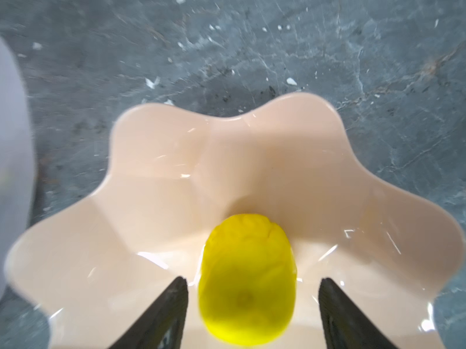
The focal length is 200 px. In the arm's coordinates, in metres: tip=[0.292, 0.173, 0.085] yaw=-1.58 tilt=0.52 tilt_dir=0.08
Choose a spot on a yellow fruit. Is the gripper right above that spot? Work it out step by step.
Yellow fruit: pixel (247, 268)
Going straight down, the gripper lands at: (253, 277)
Offset right in the picture: about -0.002 m
Offset up in the picture: about 0.004 m
Picture right, in the arm's axes = (cos(yaw), sin(yaw)) = (cos(-1.58), sin(-1.58)) = (-0.009, -1.000)
Picture up, in the arm's axes = (-sin(yaw), cos(yaw)) = (1.000, -0.009)
Move = offset right * picture right + offset up * picture up = -0.002 * (-0.009, -1.000) + 0.004 * (1.000, -0.009) = (0.004, 0.002) m
New position = tip + move = (0.292, 0.173) + (0.004, 0.002) = (0.296, 0.175) m
Distance to move = sqrt(0.004^2 + 0.002^2) = 0.004 m
Lined up (within 0.02 m)? 0.004 < 0.02, so yes
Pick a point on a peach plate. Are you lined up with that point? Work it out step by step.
Peach plate: pixel (197, 169)
Going straight down, the gripper lands at: (253, 277)
Offset right in the picture: about -0.042 m
Offset up in the picture: about 0.057 m
Picture right, in the arm's axes = (cos(yaw), sin(yaw)) = (cos(-1.58), sin(-1.58)) = (-0.009, -1.000)
Picture up, in the arm's axes = (-sin(yaw), cos(yaw)) = (1.000, -0.009)
Move = offset right * picture right + offset up * picture up = -0.042 * (-0.009, -1.000) + 0.057 * (1.000, -0.009) = (0.057, 0.041) m
New position = tip + move = (0.292, 0.173) + (0.057, 0.041) = (0.349, 0.214) m
Distance to move = sqrt(0.057^2 + 0.041^2) = 0.070 m
Lined up (within 0.02 m)? 0.070 >= 0.02, so no
